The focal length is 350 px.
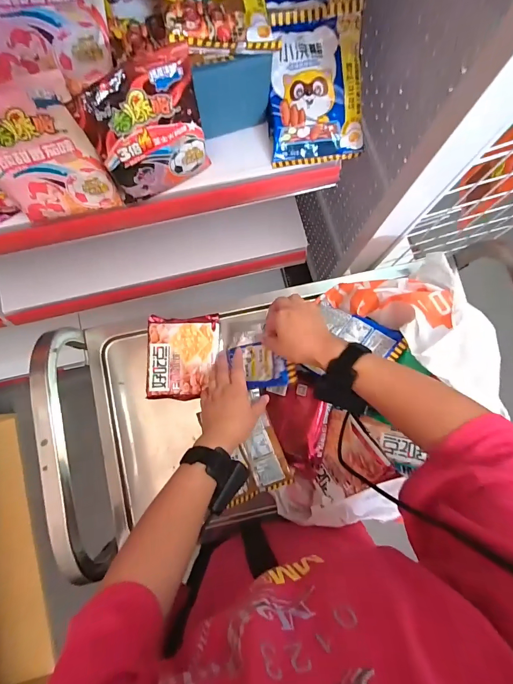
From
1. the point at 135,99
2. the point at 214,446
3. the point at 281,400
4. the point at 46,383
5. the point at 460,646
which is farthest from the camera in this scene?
the point at 281,400

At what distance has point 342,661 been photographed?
0.220 meters

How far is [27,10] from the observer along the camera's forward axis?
340 millimetres

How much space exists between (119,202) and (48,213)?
0.289 feet

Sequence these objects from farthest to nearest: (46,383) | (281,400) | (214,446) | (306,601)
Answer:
(281,400) > (46,383) > (214,446) > (306,601)

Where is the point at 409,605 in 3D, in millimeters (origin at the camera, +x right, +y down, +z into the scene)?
(101, 175, 229)

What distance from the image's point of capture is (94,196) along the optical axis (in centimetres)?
44.4

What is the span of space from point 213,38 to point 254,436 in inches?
19.32

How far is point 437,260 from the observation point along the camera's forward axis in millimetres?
577

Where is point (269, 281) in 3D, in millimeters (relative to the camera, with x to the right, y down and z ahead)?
(43, -209, 1183)

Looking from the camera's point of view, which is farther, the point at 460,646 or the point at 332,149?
the point at 332,149

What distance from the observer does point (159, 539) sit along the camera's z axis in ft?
1.130

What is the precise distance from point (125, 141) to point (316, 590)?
483 millimetres

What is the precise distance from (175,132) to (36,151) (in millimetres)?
156

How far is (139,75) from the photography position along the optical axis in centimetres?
34.0

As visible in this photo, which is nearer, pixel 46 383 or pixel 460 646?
pixel 460 646

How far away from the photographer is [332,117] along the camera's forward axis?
46.2 cm

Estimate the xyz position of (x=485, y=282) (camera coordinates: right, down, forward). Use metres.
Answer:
(0.391, -0.101, 0.590)

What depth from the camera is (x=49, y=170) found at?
405 millimetres

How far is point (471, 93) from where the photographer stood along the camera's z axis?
0.305 meters

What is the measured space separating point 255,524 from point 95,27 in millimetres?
618

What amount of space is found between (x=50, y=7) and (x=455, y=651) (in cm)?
61.6

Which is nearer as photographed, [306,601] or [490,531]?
[490,531]
